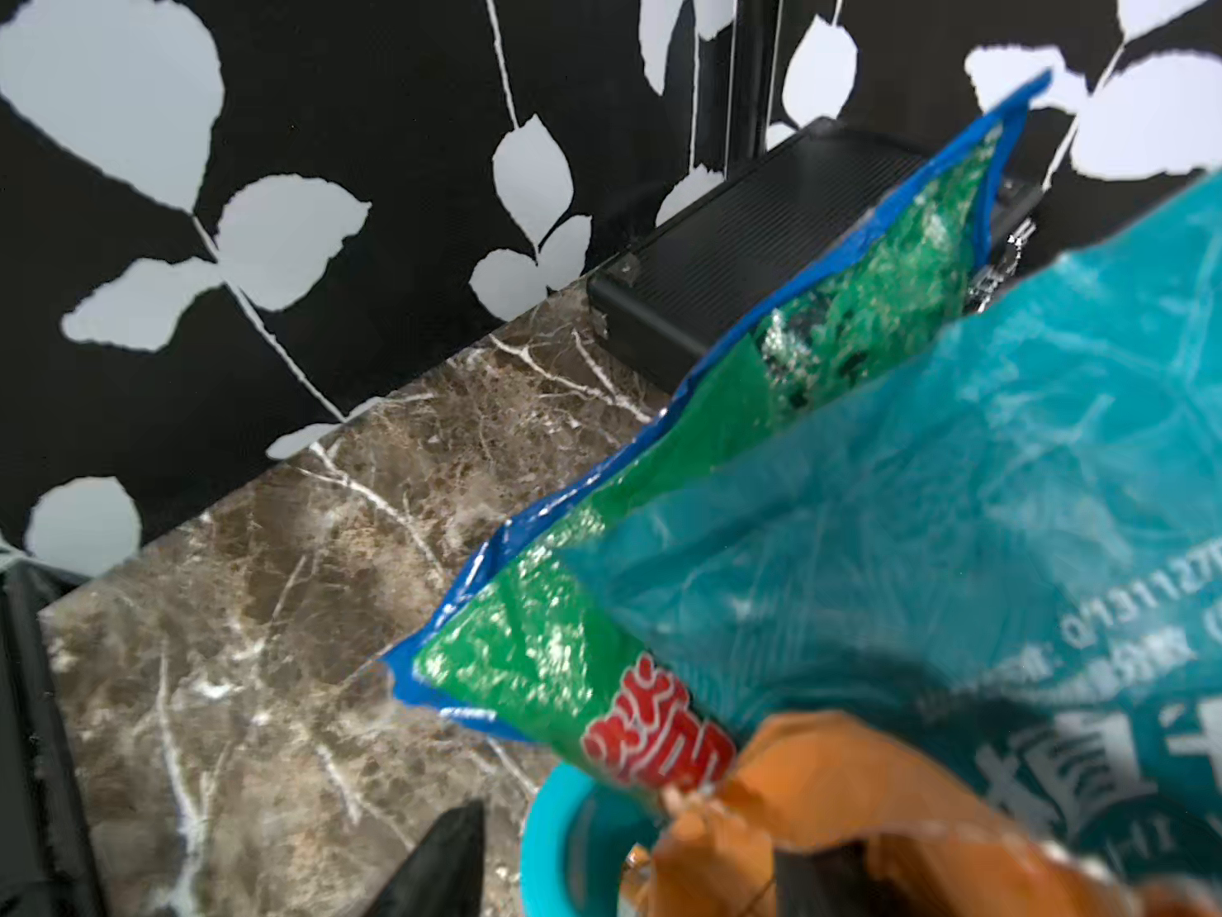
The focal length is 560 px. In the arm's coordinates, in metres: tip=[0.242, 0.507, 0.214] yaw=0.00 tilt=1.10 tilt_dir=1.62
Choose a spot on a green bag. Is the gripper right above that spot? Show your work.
Green bag: at (826, 344)
Spot straight below the gripper: (669, 904)
Gap right in the picture ≈ 0.046 m
Gap up in the picture ≈ 0.081 m
Picture right, in the arm's axes = (cos(yaw), sin(yaw)) = (cos(0.00), sin(0.00)) = (1.000, 0.000)
Picture up, in the arm's axes = (-sin(yaw), cos(yaw)) = (0.000, 1.000)
Move = gap right · picture right + gap up · picture up = 0.046 · (1.000, 0.000) + 0.081 · (0.000, 1.000) = (0.046, 0.081) m
Goal = tip + move = (0.242, 0.507) + (0.046, 0.081) = (0.288, 0.588) m
Length of the move = √(0.046² + 0.081²) = 0.093 m
Lined up (within 0.02 m)? 0.093 ≥ 0.02, so no
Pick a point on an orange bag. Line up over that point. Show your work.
Orange bag: at (826, 799)
Spot straight below the gripper: (669, 904)
Gap right in the picture ≈ 0.028 m
Gap up in the picture ≈ -0.002 m
Picture right, in the arm's axes = (cos(yaw), sin(yaw)) = (cos(0.00), sin(0.00)) = (1.000, 0.000)
Picture up, in the arm's axes = (-sin(yaw), cos(yaw)) = (0.000, 1.000)
Move = gap right · picture right + gap up · picture up = 0.028 · (1.000, 0.000) + (-0.002) · (0.000, 1.000) = (0.028, -0.002) m
Goal = tip + move = (0.242, 0.507) + (0.028, -0.002) = (0.270, 0.505) m
Length of the move = √(0.028² + (-0.002)²) = 0.028 m
Lined up already (within 0.02 m)? 0.028 ≥ 0.02, so no
